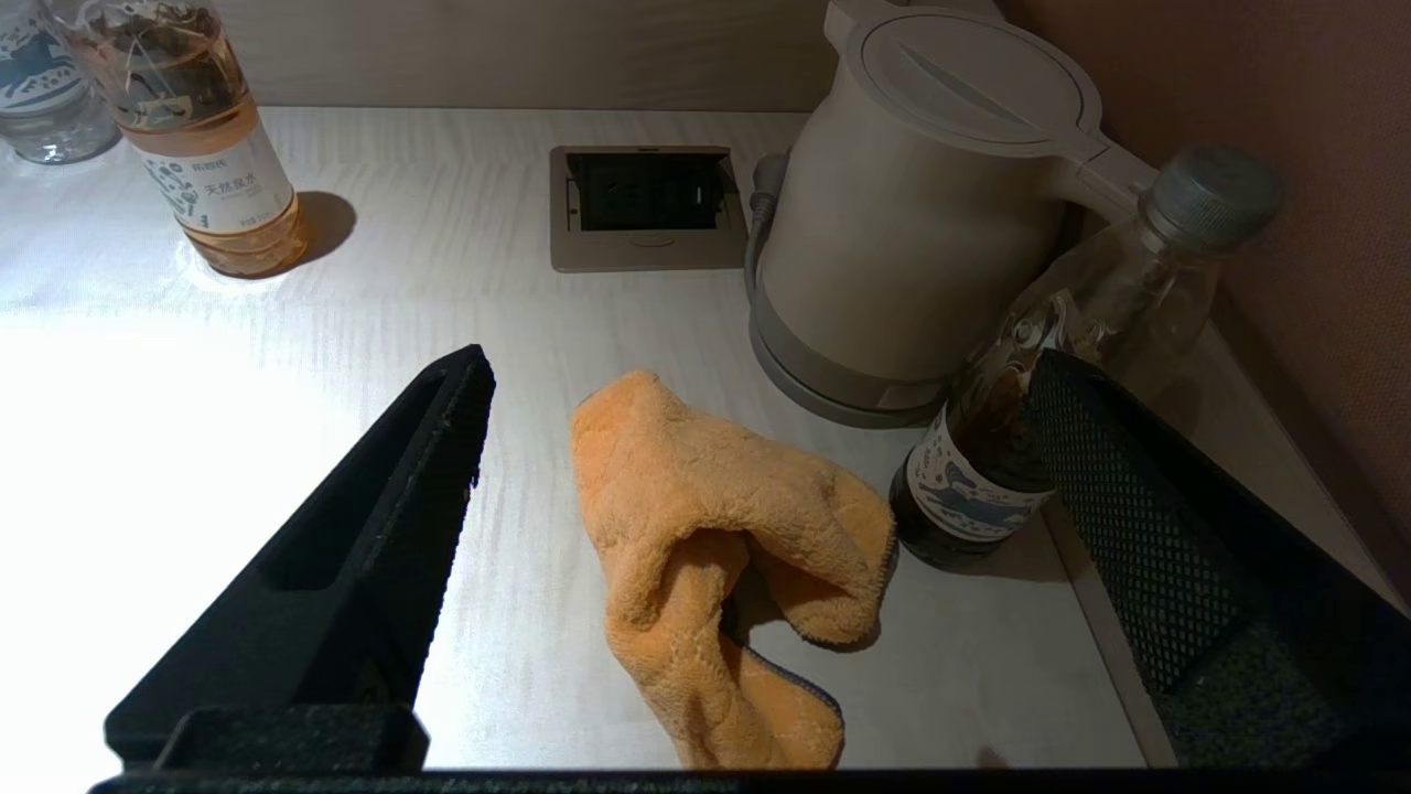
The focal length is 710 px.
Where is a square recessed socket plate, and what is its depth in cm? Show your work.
Position in the image: (644, 200)
Edge pixels: (551, 209), (741, 209)
Size in pixels = 741 - 551 = 190 px
Physical size ≈ 13.7 cm
Distance from the camera = focal length * physical size / size in pixels = 710 * 13.7 / 190 = 51.2 cm
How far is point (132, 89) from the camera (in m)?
0.341
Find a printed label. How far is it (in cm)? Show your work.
Position in the image: (982, 511)
Edge pixels: (918, 445), (1018, 528)
Size in pixels = sqrt((1018 - 918)^2 + (528 - 445)^2) = 130 px
Physical size ≈ 5.9 cm
Distance from the camera = focal length * physical size / size in pixels = 710 * 5.9 / 130 = 32.2 cm
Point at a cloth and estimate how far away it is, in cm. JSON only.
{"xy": [708, 500], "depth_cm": 26.7}
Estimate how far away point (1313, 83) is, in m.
0.258
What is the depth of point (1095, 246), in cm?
24.6
